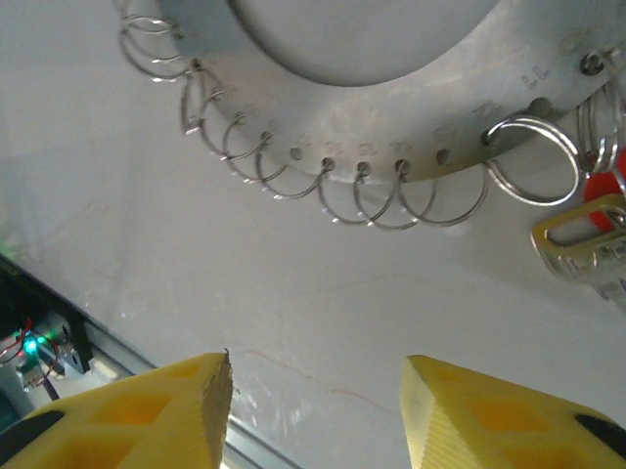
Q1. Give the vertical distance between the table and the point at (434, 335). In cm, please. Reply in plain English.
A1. It's 0.0 centimeters up.

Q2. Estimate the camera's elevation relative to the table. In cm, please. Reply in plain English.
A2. It's 10.4 centimeters up.

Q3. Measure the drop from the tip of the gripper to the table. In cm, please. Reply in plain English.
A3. I'd estimate 4.7 centimeters.

